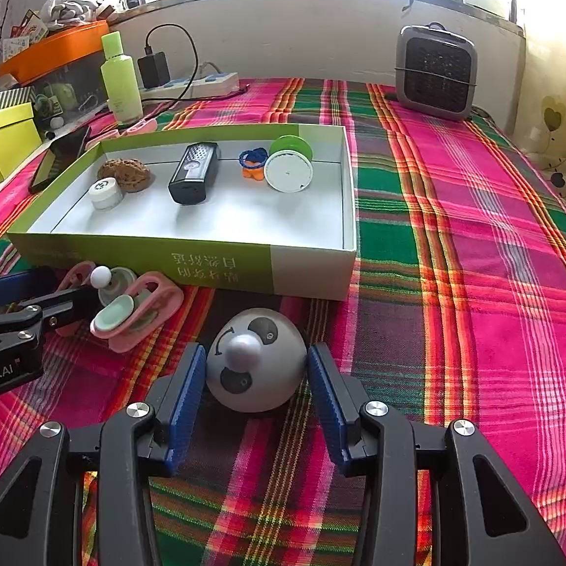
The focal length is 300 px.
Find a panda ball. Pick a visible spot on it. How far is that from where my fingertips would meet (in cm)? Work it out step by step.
Where the fingertips would meet: pixel (255, 359), depth ≈ 12.9 cm
Panda ball: pixel (256, 357), depth ≈ 11.1 cm
Forward = object depth - fingertip depth = 11.1 - 12.9 = -1.8 cm
Right of the fingertips ≈ 0.0 cm
Down from the fingertips ≈ -0.6 cm
Straight-line distance = sqrt(forward^2 + right^2 + down^2) = sqrt((-1.8)^2 + 0.0^2 + (-0.6)^2) = 1.9 cm
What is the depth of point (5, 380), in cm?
7.9
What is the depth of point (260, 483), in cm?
9.8
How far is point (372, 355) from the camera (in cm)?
12.9
